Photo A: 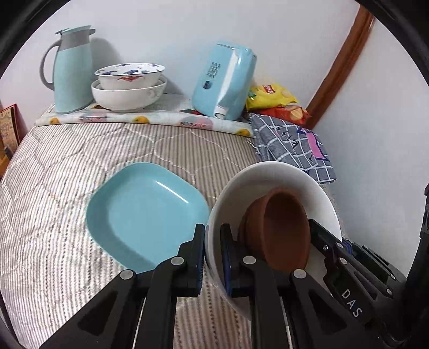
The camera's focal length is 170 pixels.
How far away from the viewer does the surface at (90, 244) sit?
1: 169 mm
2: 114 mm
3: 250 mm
1: 169 mm

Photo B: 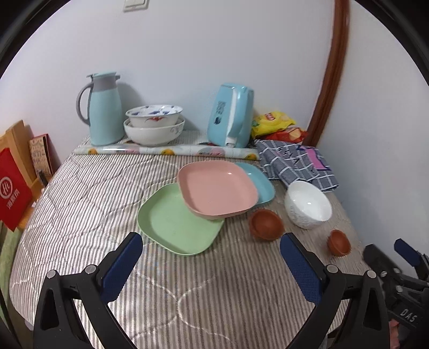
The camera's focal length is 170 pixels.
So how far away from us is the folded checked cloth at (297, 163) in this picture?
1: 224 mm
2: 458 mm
2: 458 mm

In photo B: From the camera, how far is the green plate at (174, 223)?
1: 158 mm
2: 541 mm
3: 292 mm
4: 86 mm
3: 292 mm

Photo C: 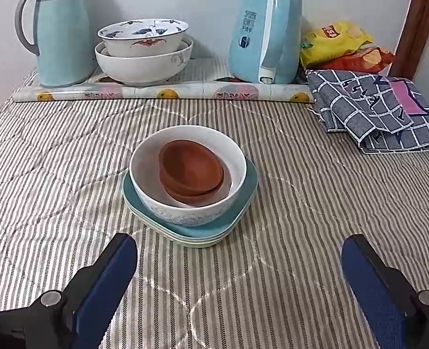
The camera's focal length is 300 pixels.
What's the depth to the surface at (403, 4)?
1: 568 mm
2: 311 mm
1: 568 mm

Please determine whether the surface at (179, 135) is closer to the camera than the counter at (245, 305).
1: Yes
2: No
2: No

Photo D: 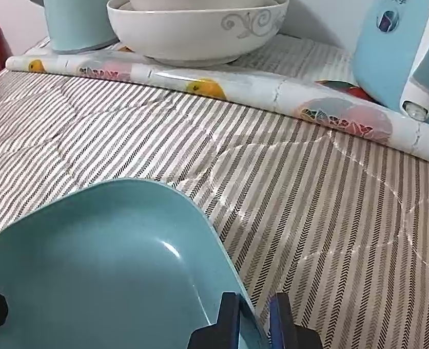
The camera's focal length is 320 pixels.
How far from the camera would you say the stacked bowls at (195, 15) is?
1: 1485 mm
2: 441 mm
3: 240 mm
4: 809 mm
3: 240 mm

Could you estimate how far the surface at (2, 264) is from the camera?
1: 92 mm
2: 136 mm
2: 136 mm

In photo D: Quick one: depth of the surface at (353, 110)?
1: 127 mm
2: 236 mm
2: 236 mm

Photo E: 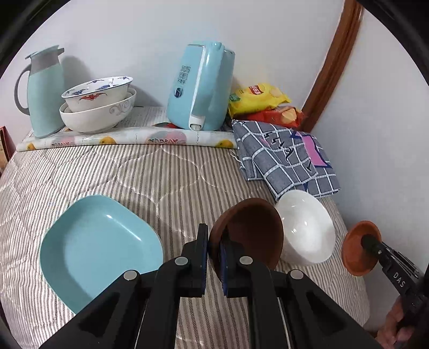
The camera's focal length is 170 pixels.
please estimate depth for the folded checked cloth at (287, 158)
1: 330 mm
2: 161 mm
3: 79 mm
1: 330 mm

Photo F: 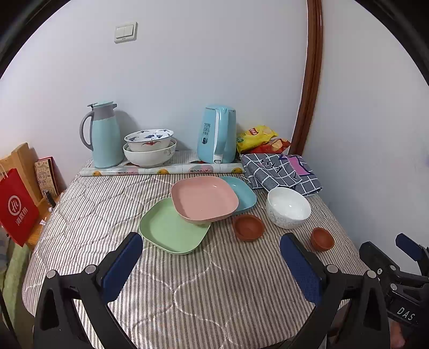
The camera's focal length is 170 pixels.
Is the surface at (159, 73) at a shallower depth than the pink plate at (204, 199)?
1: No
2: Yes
1: No

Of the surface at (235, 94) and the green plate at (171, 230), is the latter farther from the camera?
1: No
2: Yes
1: No

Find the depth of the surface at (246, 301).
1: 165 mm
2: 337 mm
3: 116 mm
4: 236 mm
4: 236 mm

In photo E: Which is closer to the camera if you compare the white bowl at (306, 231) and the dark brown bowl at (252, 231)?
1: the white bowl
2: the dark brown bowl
2: the dark brown bowl

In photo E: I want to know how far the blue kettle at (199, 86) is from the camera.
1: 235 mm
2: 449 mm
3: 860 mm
1: 235 mm

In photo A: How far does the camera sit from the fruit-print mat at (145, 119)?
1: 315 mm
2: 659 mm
1: 315 mm

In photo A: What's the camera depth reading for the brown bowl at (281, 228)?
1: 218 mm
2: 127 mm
2: 127 mm

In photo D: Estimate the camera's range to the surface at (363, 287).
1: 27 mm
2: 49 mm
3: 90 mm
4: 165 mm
4: 165 mm

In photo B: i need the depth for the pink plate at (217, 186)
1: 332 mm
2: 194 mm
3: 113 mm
1: 332 mm

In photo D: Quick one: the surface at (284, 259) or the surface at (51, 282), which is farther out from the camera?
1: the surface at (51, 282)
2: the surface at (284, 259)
2: the surface at (284, 259)

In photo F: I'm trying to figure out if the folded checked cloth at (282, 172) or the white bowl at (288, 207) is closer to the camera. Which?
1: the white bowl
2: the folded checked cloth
1: the white bowl

